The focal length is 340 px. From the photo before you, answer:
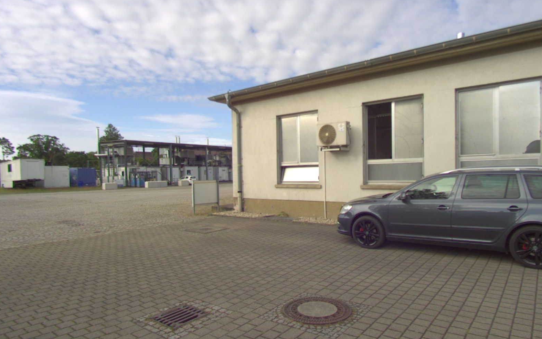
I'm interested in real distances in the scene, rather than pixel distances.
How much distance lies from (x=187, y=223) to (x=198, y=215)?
7.48 ft

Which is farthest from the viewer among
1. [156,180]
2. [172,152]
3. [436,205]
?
[172,152]

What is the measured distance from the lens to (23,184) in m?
43.9

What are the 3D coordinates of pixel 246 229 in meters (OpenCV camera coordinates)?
(-0.66, 1.57, 9.30)

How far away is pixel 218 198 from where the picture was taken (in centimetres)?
1392

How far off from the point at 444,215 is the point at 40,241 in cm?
885

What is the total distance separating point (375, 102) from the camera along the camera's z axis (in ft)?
30.9

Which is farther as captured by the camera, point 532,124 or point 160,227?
point 160,227

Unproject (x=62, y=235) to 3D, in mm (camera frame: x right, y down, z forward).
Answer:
(-5458, 1685, 8946)

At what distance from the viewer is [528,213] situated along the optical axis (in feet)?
16.5

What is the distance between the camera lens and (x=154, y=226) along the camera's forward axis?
10.1 meters

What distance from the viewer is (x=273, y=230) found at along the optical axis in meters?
8.92

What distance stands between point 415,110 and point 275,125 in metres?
4.47

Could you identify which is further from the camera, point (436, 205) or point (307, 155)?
point (307, 155)

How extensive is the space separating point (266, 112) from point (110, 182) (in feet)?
162

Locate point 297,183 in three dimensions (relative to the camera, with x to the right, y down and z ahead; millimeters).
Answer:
(857, 436, 11128)

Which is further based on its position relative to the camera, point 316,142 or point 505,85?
point 316,142

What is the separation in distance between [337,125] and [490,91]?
11.7ft

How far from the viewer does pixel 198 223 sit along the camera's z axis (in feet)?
34.5

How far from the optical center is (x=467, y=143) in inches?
317

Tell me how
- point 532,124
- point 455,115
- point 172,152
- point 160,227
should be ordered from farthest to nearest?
1. point 172,152
2. point 160,227
3. point 455,115
4. point 532,124

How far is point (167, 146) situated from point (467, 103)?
54.0m

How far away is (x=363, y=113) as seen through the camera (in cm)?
958
